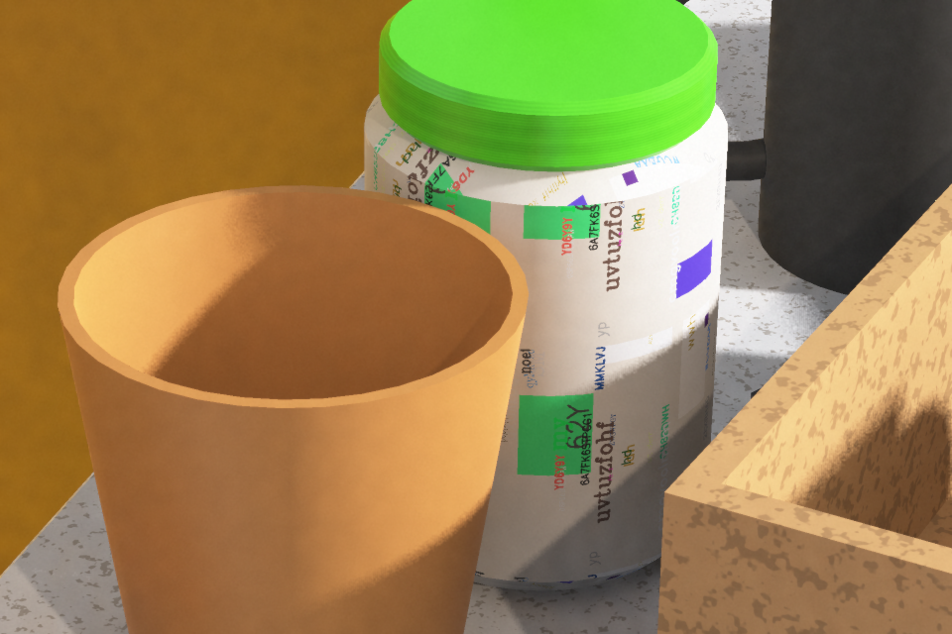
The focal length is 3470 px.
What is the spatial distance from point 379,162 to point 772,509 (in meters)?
0.13

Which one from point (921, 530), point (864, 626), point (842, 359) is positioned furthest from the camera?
point (921, 530)

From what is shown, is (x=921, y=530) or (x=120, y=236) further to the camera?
(x=921, y=530)

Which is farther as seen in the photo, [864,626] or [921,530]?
[921,530]

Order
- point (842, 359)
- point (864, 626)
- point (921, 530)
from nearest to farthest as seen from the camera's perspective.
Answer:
point (864, 626) → point (842, 359) → point (921, 530)

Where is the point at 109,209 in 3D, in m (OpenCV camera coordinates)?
(-0.165, -0.048, 1.560)

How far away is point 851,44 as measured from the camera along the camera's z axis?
81.2 cm

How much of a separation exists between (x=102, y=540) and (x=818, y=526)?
0.19 m

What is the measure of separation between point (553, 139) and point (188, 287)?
78mm

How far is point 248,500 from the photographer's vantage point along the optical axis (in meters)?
0.62

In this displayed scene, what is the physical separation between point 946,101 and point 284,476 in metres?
0.25

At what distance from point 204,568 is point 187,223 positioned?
3.06 inches

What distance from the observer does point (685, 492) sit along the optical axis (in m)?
0.62

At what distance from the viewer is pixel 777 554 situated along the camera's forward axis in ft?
2.00

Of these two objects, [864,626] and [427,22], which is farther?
[427,22]

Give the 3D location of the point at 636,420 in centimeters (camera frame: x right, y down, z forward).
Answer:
(3.2, 2.1, 70.4)

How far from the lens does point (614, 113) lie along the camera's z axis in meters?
0.67

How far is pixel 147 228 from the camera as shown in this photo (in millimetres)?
674

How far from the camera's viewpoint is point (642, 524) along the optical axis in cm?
71.7

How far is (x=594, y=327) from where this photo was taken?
68.9cm

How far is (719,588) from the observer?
62.0 cm

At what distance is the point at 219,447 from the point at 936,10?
25.6cm

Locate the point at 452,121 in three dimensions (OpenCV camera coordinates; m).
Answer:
(-0.005, -0.038, 0.676)
